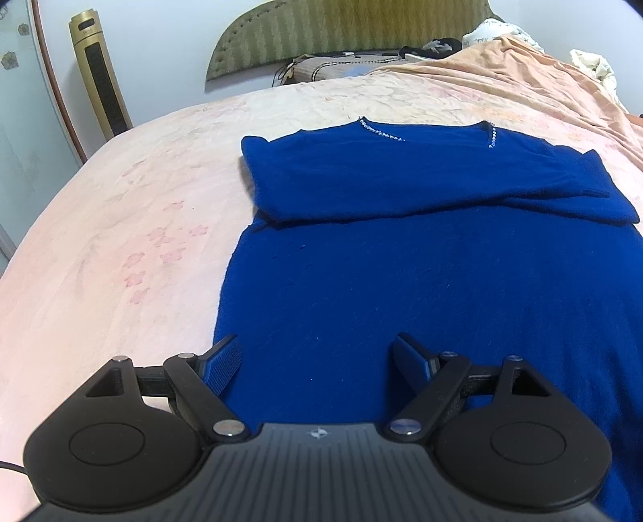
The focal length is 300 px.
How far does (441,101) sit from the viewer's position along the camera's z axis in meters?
0.452

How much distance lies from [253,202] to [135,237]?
127 millimetres

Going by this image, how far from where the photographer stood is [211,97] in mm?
1216

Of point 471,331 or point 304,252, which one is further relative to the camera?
point 304,252

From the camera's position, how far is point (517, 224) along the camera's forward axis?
217mm

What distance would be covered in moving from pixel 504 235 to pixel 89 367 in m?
0.335

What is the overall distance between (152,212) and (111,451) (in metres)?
0.298

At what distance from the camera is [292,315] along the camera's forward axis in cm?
17.9

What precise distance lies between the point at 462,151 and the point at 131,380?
1.165 feet

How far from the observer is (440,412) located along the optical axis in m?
0.064

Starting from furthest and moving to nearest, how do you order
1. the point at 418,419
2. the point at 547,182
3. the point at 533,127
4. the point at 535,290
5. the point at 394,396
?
the point at 533,127 → the point at 547,182 → the point at 535,290 → the point at 394,396 → the point at 418,419

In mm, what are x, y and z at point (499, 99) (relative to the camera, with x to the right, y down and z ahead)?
(367, -334, 457)

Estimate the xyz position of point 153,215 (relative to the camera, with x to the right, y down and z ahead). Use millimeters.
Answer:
(-175, -54, 286)

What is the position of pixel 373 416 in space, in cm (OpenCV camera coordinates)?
(2.7, 7.1, 12.9)

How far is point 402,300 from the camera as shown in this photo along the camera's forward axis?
0.179m

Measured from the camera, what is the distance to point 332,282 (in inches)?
7.71

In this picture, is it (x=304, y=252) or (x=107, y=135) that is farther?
(x=107, y=135)

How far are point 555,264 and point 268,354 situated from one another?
21.8 cm

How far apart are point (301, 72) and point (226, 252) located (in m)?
1.158

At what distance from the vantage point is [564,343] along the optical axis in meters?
0.131

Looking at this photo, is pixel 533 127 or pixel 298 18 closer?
pixel 533 127

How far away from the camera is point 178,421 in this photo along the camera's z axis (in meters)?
0.058

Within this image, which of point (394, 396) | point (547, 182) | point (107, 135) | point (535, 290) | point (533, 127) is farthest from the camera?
point (107, 135)
